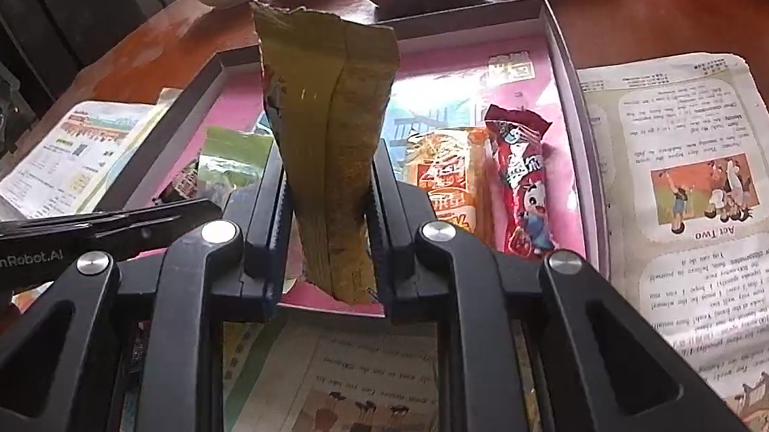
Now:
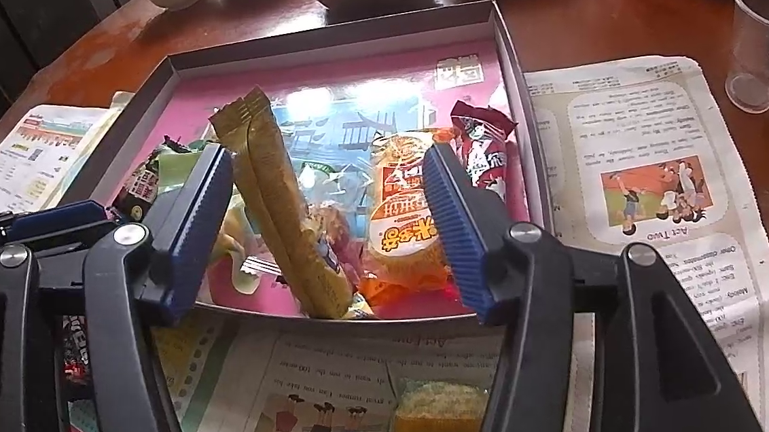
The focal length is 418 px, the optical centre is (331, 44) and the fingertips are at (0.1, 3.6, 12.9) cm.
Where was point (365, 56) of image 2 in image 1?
[417, 53]
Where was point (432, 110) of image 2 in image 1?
[484, 106]
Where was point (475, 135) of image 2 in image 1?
[511, 138]
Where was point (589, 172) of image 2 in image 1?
[640, 169]
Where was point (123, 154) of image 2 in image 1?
[170, 149]
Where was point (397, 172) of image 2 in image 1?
[432, 170]
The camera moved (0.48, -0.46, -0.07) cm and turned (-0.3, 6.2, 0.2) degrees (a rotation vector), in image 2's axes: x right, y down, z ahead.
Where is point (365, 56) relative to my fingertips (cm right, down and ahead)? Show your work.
Match in image 1: (417, 53)
Lens distortion: small
Corrected for the turn = (417, 53) rotated by (0.3, -6.2, -0.2) degrees = (371, 50)
Disparity in x = 371 - 365 = 6 px, too small to triangulate
Depth by eye ~ 33.7 cm
Right of the camera = (x - centre x) * depth / focal length = (365 - 331) * 33.7 / 418 = 2.7 cm
Down from the camera = (y - centre y) * depth / focal length = (56 - 44) * 33.7 / 418 = 1.0 cm
Offset = (right, down, depth) - fingertips = (2.7, 1.0, 33.7) - (0.1, 3.6, 12.9) = (2.6, -2.6, 20.8) cm
Between the fingers? no
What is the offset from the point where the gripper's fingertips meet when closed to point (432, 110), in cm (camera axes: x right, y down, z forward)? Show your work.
Match in image 1: (484, 106)
Lens distortion: small
Corrected for the turn = (484, 106) rotated by (0.3, -6.2, -0.2) degrees = (435, 101)
Disparity in y = 101 - 110 = -9 px, too small to triangulate
Depth by eye ~ 26.5 cm
Right of the camera ~ 6.6 cm
Down from the camera ~ 4.3 cm
Offset = (right, down, depth) - fingertips = (6.6, 4.3, 26.5) - (0.1, 3.6, 12.9) = (6.5, 0.7, 13.6) cm
Between the fingers? no
